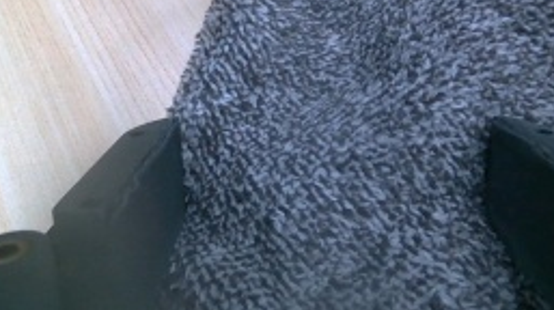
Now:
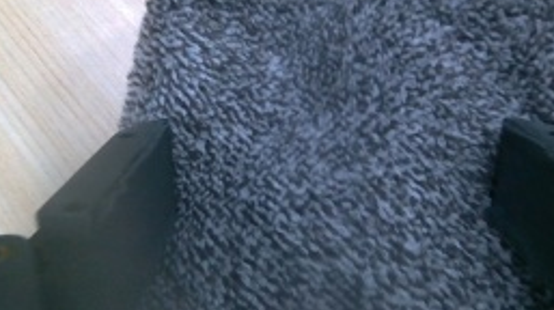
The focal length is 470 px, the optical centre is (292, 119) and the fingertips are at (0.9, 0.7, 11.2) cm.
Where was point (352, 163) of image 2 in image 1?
[395, 129]
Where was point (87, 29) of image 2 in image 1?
out of view
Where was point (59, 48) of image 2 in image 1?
[144, 2]
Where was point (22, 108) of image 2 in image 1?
[104, 49]
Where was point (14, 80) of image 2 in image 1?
[100, 24]
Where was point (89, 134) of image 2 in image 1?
[159, 80]
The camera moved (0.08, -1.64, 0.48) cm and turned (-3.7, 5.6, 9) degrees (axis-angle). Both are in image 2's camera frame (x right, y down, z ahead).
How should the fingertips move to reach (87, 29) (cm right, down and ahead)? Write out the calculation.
In image 1: out of view, so can't triangulate
Estimated depth ≈ 13.5 cm
Right of the camera = (x - centre x) × depth / focal length = (87 - 292) × 13.5 / 470 = -5.9 cm
Down from the camera = (y - centre y) × depth / focal length = (29 - 119) × 13.5 / 470 = -2.6 cm
From the fingertips = (right, down, depth) - fingertips = (-5.9, -2.6, 13.5) - (0.9, 0.7, 11.2) = (-6.8, -3.3, 2.3) cm
Between the fingers? no
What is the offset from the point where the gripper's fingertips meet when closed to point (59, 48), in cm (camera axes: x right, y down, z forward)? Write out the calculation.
In image 1: (144, 2)
Lens distortion: small
With the camera's turn undone = (144, 2) rotated by (3.7, -5.6, -9) degrees = (69, -6)
Shift in y = -6 - 48 = -54 px
Pixels from centre = -6 - 119 = -125 px
Depth = (focal length × move down - pixels from centre × move ahead) / shift = (470 × (-1.64) - (-125) × 0.48) / (-54) = (-770.8 - (-60)) / (-54) = -710.8 / (-54) = 13.2 cm
Right of the camera = (x - centre x) × depth / focal length = (59 - 292) × 13.2 / 470 = -6.5 cm
Down from the camera = (y - centre y) × depth / focal length = (48 - 119) × 13.2 / 470 = -2.0 cm
From the fingertips = (right, down, depth) - fingertips = (-6.5, -2.0, 13.2) - (0.9, 0.7, 11.2) = (-7.4, -2.7, 2.0) cm
Between the fingers? no
